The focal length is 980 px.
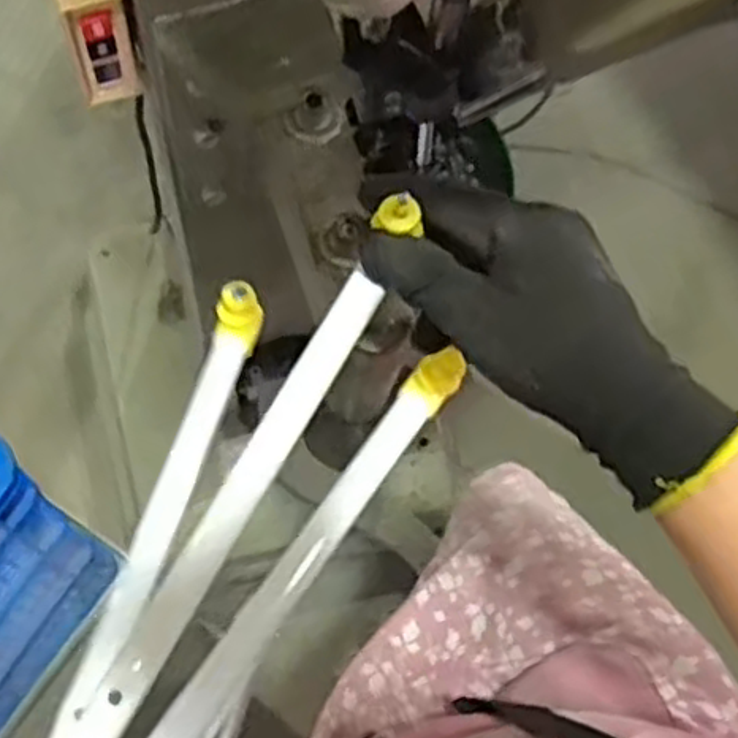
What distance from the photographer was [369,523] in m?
1.223

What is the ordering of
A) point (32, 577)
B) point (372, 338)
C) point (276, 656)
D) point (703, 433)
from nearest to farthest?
point (703, 433) < point (372, 338) < point (32, 577) < point (276, 656)

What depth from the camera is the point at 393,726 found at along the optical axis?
0.685 metres

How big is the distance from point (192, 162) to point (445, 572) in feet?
1.196

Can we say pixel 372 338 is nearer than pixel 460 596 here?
Yes

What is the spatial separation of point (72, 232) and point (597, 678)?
131.4 centimetres

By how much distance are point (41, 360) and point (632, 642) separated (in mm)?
1237

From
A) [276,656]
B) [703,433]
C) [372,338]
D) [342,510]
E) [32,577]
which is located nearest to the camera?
[703,433]

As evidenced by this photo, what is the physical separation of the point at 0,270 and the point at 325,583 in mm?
746

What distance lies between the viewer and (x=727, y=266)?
1.573m

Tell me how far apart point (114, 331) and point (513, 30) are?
1169 mm

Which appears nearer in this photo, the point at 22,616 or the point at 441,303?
the point at 441,303

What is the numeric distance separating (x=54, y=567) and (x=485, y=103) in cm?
85.9

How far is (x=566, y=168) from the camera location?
4.431ft

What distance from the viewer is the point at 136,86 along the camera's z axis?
2.381ft

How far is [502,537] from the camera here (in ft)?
2.361

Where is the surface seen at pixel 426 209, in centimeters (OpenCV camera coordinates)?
(2.2, -6.4, 40.8)

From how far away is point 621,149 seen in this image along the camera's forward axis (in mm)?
1587

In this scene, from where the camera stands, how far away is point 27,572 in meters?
0.972

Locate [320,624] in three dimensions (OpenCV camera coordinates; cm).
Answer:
(-6.8, 36.4, 136.8)

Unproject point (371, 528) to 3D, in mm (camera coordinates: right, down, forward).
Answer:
(2, 201, 1229)

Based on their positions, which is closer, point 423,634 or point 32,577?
point 423,634

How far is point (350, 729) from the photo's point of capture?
2.304ft
